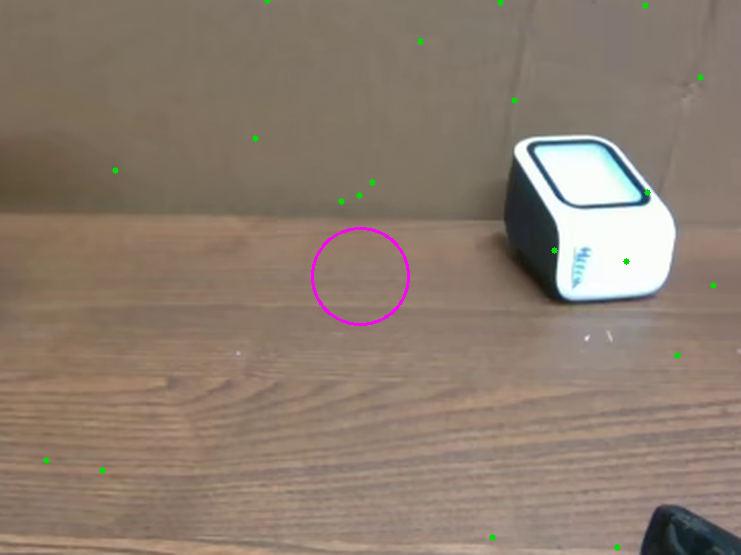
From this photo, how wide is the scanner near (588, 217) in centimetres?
12.0 centimetres.
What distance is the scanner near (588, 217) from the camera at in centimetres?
45.4 centimetres.
